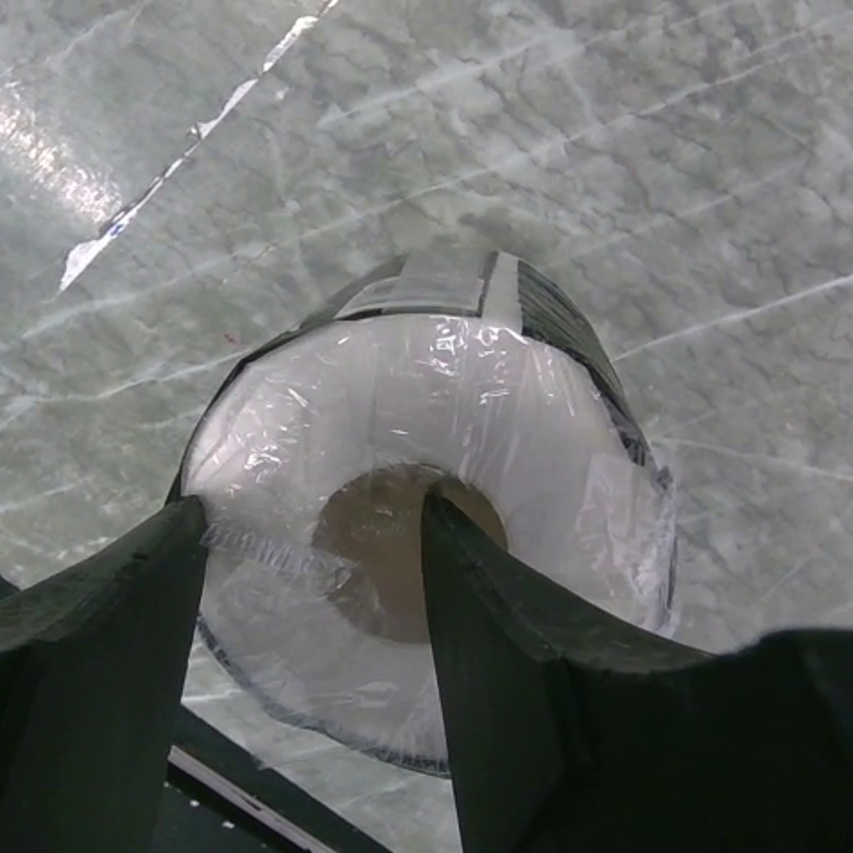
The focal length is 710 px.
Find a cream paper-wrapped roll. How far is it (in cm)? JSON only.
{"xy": [448, 371], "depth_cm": 12.8}
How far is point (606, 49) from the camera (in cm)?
20.2
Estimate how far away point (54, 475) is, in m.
0.249
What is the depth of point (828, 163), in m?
0.217
